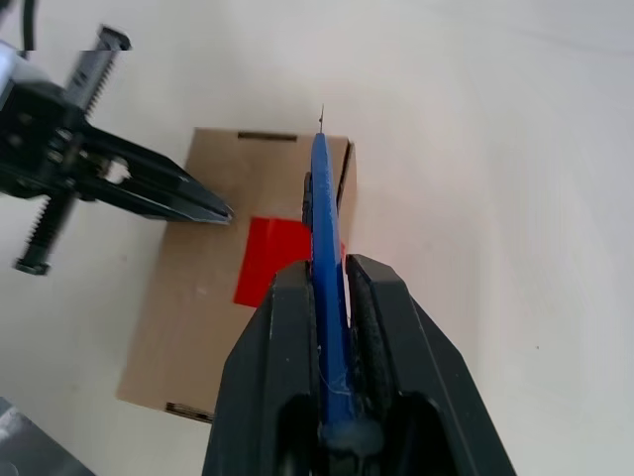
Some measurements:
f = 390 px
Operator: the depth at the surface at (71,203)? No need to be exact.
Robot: 19 centimeters
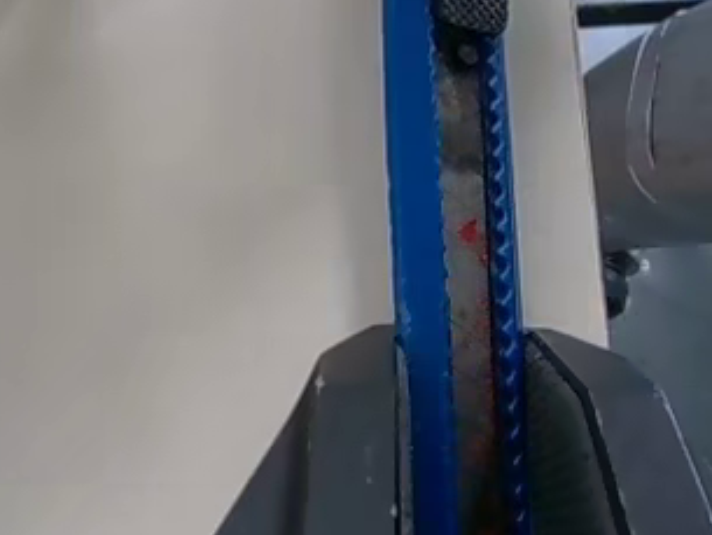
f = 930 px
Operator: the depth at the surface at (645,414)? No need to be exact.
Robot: 8 centimeters
